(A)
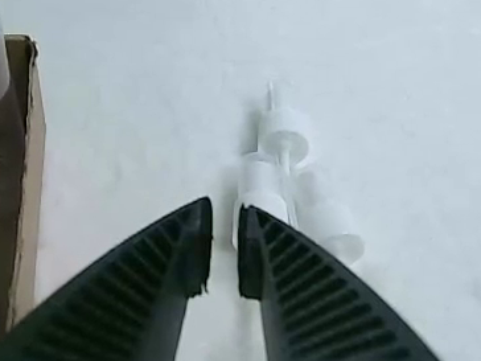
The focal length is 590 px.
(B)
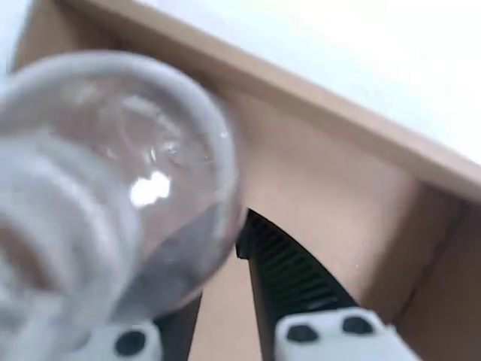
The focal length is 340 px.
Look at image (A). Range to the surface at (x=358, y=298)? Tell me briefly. About 4.1 in.
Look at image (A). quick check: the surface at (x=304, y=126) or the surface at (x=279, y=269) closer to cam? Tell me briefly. The nearer one is the surface at (x=279, y=269).
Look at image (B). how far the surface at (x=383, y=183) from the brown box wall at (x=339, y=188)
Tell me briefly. They're about 0.8 in apart.
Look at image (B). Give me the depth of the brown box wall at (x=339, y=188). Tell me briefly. It's roughly 6.2 in from the lens.
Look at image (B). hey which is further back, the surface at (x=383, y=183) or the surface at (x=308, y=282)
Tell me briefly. The surface at (x=383, y=183) is more distant.
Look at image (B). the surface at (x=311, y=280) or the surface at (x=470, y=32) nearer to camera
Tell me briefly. Looks like the surface at (x=311, y=280).
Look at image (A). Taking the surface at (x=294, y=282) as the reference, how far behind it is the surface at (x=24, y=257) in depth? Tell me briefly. 3.5 in more distance.
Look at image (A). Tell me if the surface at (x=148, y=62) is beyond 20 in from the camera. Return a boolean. False
